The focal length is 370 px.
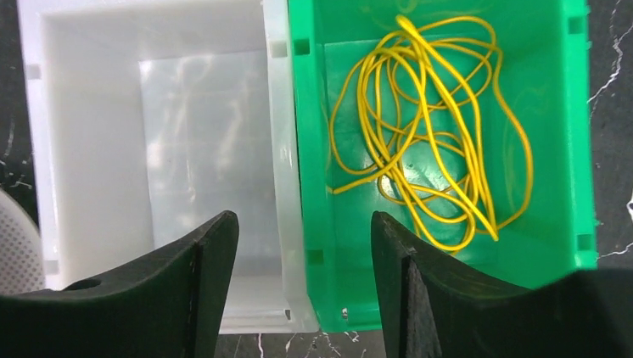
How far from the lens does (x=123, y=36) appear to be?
7.58 inches

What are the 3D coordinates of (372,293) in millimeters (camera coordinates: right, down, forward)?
(31, 64, 204)

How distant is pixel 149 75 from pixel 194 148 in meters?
0.056

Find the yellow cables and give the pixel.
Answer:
(423,130)

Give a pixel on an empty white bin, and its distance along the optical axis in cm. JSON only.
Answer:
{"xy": [156, 138], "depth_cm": 24.2}

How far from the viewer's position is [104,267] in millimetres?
193

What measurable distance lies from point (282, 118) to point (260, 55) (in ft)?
0.315

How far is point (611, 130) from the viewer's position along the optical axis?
219mm

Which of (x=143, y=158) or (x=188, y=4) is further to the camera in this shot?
(x=143, y=158)

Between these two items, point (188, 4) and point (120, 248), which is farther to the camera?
point (120, 248)

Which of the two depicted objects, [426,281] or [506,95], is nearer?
[426,281]

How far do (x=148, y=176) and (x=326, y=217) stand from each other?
14.5 centimetres

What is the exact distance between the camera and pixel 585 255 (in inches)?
5.90

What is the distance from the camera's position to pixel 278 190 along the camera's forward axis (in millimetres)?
159

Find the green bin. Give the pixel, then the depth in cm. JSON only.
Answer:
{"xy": [568, 138], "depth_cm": 14.8}

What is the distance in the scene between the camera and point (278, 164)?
158mm

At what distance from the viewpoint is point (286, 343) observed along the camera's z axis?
24.3 cm

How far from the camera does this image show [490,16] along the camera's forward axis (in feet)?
0.620

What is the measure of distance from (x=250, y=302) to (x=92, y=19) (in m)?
0.163

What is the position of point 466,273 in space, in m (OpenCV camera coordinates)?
(0.033, 0.021, 0.080)
